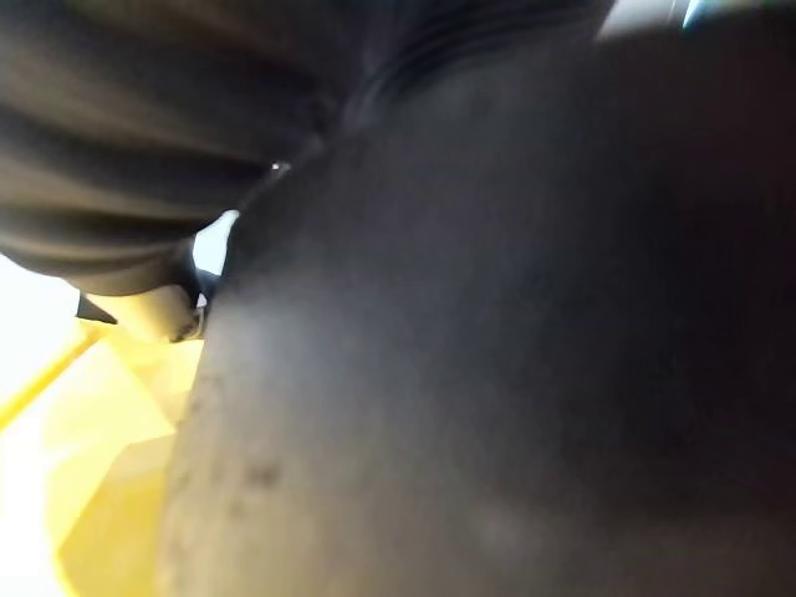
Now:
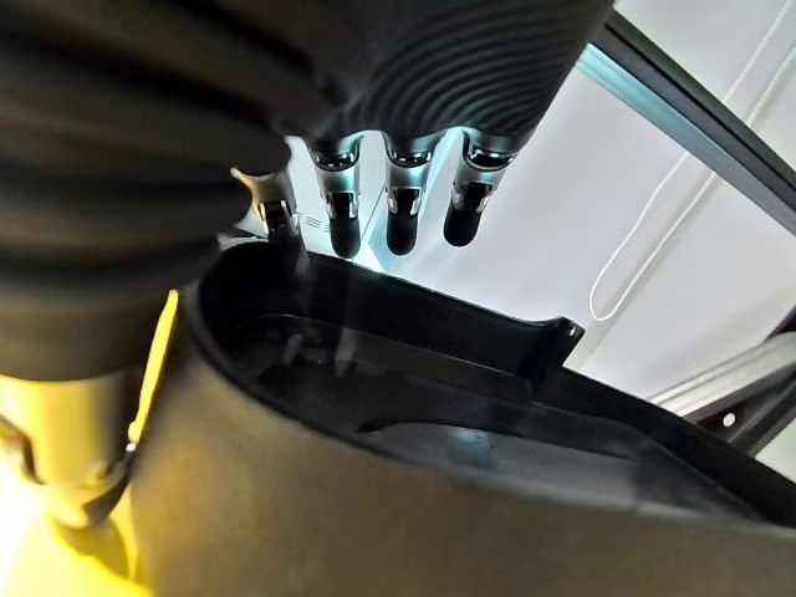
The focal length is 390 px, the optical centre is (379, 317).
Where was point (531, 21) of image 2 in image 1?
moved
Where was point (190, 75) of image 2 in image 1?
on the gripper
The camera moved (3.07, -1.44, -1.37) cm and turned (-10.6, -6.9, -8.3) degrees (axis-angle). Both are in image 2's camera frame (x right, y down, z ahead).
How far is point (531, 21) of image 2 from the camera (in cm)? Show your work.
Same point in image 1: it moved, so can't triangulate
Depth by eye: about 6.4 cm
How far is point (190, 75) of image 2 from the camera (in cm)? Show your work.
Same point in image 1: it moves with the camera, so can't triangulate
Depth by eye: about 4.7 cm
